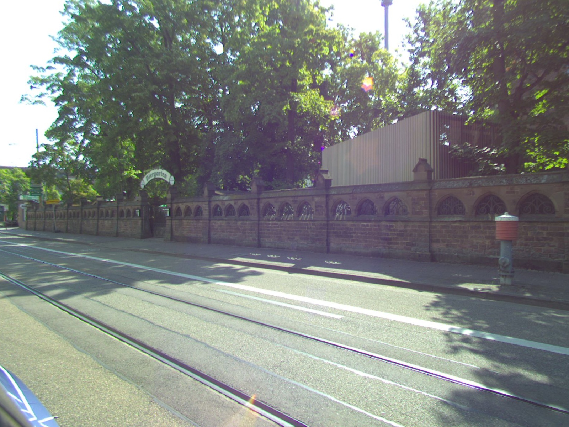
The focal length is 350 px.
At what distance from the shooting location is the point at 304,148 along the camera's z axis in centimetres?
2055

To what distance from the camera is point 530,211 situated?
8.17m

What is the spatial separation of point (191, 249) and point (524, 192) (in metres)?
12.5

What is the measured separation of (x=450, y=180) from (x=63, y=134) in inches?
1313

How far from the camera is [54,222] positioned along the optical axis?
107 ft

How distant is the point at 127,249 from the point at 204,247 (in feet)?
13.6

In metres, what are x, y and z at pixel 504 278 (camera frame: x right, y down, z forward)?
(4.26, 1.23, 6.71)

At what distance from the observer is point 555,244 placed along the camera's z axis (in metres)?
7.65

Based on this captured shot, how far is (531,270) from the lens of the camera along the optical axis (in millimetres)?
7724

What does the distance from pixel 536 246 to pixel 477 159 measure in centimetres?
400

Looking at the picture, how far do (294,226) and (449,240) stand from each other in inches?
219

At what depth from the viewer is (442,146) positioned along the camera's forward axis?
1127 centimetres

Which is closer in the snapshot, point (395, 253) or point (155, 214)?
point (395, 253)

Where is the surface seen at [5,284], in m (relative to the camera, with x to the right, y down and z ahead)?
(-6.15, 1.53, 8.11)

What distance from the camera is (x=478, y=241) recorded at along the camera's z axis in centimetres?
883

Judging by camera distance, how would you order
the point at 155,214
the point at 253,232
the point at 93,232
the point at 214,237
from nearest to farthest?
the point at 253,232, the point at 214,237, the point at 155,214, the point at 93,232

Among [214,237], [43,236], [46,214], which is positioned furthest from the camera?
[46,214]

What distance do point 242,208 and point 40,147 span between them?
107 ft

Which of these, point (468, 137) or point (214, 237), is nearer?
point (468, 137)

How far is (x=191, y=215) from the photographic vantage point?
18190 millimetres

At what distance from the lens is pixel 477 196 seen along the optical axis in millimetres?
8865

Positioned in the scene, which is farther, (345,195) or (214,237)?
(214,237)

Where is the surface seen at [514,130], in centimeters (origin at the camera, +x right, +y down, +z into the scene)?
(647, -226, 974)
